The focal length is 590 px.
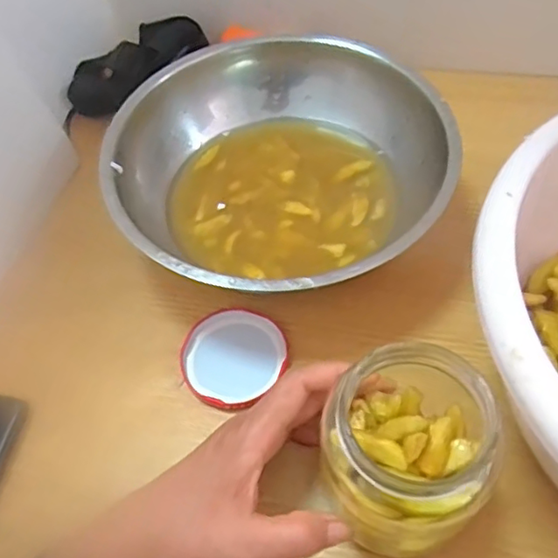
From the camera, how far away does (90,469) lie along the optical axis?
0.367m

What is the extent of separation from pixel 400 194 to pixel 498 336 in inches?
8.19

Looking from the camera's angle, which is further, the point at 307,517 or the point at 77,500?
the point at 77,500

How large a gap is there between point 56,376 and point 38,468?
63 millimetres

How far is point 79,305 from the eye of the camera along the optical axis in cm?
43.8

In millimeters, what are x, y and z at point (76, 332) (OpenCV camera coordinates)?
(-146, 39, 426)

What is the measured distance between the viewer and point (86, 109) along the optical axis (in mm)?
577

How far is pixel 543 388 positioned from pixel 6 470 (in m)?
0.315

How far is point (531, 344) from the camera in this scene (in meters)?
0.260

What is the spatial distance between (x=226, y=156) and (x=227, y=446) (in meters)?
0.271

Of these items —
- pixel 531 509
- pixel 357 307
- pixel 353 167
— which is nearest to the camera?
pixel 531 509

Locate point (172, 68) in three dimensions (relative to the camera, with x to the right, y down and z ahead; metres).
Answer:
(-0.084, -0.167, 0.468)

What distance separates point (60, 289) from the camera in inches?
17.52

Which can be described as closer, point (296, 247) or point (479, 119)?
point (296, 247)

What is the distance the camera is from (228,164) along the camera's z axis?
488mm

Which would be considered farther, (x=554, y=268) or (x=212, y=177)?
(x=212, y=177)

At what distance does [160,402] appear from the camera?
0.391 m

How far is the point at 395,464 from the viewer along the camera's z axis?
11.32 inches

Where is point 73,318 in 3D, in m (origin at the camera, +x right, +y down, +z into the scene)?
(-0.150, 0.029, 0.433)

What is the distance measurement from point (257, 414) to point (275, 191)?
0.685ft

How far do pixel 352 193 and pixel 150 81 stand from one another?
17.9 centimetres

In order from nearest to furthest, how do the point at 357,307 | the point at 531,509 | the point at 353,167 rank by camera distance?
the point at 531,509, the point at 357,307, the point at 353,167

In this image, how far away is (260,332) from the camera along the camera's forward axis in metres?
0.408
